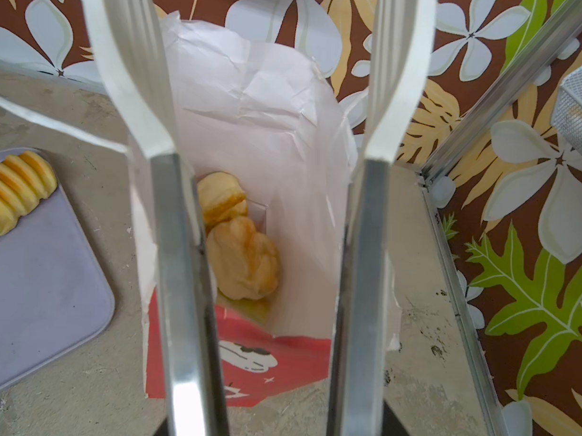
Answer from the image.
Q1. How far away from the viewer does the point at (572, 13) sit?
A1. Its depth is about 46.0 centimetres.

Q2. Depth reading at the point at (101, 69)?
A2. Somewhere near 6.5 centimetres.

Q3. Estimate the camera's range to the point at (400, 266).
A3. The depth is 51.4 centimetres.

